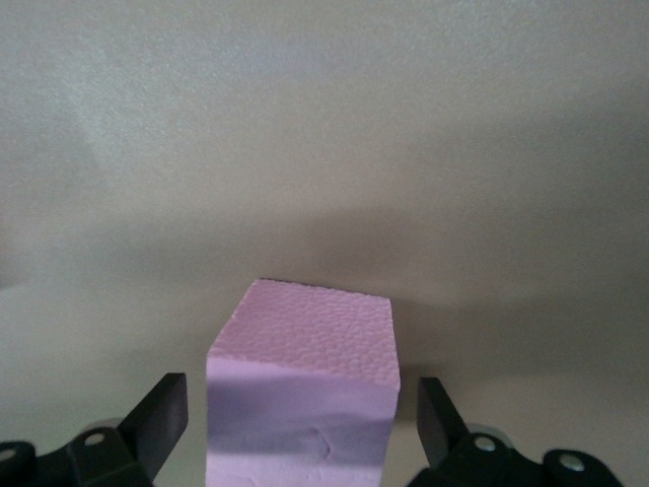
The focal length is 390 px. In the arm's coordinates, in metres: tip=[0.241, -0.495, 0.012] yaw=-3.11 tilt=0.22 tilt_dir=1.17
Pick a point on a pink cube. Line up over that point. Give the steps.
Pink cube: pixel (304, 396)
Going straight down, the gripper lands at: (303, 396)
Offset right in the image ≈ 0.008 m
Offset up in the image ≈ 0.031 m
Image right, in the arm's axes = (cos(yaw), sin(yaw)) = (cos(-3.11), sin(-3.11)) = (-1.000, -0.032)
Image up, in the arm's axes = (-sin(yaw), cos(yaw)) = (0.032, -1.000)
Move = offset right × image right + offset up × image up = 0.008 × (-1.000, -0.032) + 0.031 × (0.032, -1.000) = (-0.007, -0.031) m
New position = tip + move = (0.241, -0.495) + (-0.007, -0.031) = (0.234, -0.526) m
Length of the move = √((-0.007)² + (-0.031)²) = 0.032 m
Lined up before moving (within 0.02 m)? 0.032 ≥ 0.02, so no
